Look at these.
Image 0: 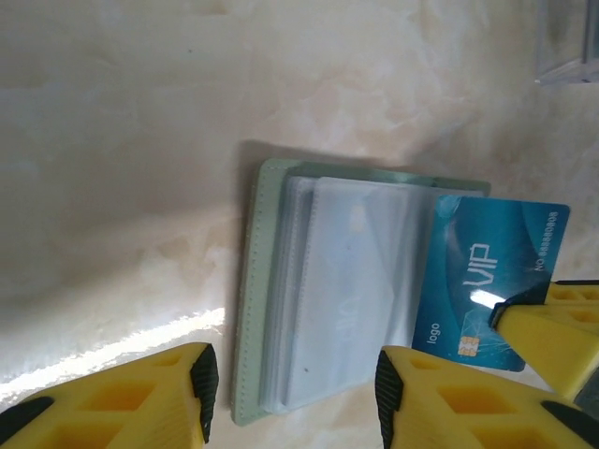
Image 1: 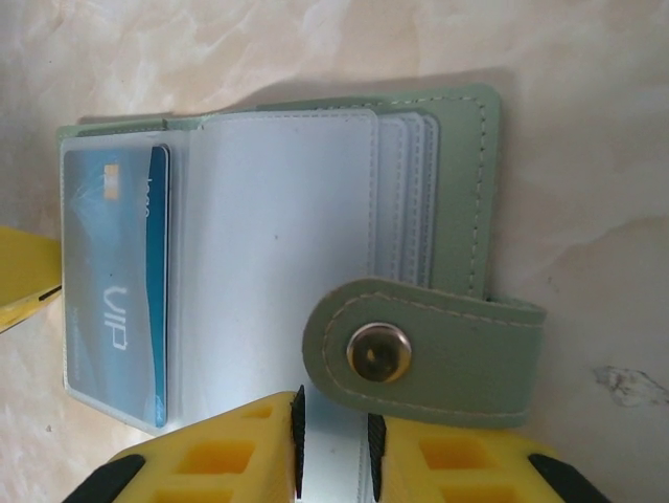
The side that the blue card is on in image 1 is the left.
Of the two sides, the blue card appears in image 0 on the right.
